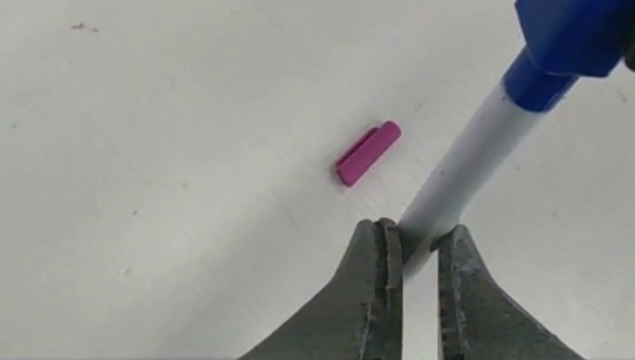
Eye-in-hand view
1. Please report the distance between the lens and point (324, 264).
36.0 cm.
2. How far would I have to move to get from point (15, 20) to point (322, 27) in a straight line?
14.7 cm.
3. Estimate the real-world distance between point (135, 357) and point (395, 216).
13.8 cm.
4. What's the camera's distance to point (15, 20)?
36.2 cm.
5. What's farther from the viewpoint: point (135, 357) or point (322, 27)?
Point (322, 27).
